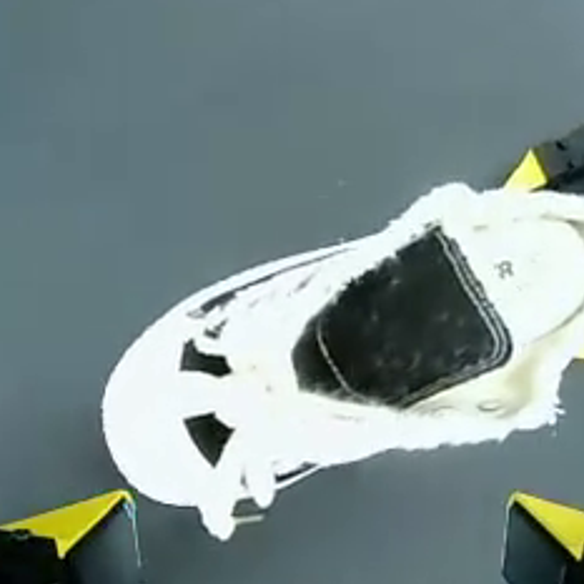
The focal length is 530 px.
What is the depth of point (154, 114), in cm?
27.6
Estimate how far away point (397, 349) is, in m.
0.179
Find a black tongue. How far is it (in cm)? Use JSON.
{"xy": [414, 329], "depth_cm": 17.6}
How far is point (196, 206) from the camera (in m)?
0.271
